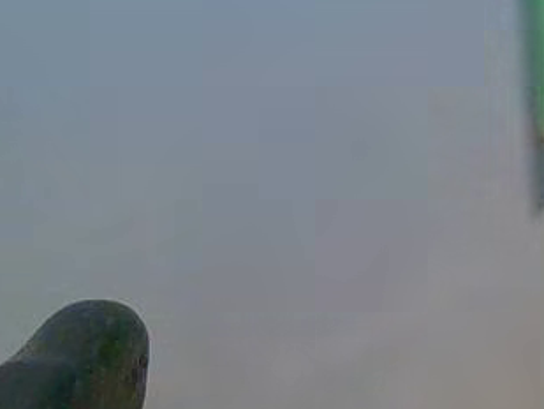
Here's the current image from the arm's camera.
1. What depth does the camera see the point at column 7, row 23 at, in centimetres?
The depth is 31.0 centimetres.
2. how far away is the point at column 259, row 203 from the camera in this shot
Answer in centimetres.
Its depth is about 38.3 centimetres.
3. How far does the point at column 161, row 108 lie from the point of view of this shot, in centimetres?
34.6 centimetres, roughly.
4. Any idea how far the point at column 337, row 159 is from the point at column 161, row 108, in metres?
It's about 0.099 metres.
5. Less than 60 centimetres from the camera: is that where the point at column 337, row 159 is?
yes
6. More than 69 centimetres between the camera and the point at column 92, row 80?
no
